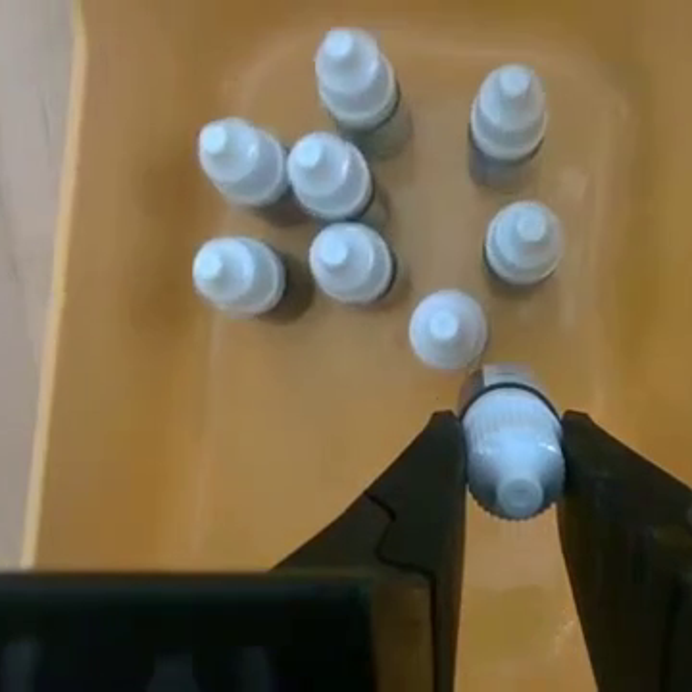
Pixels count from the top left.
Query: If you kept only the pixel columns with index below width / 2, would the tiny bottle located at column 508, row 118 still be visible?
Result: no
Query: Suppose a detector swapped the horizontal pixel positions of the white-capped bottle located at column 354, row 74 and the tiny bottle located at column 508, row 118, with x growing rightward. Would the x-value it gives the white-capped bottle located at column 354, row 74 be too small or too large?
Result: too large
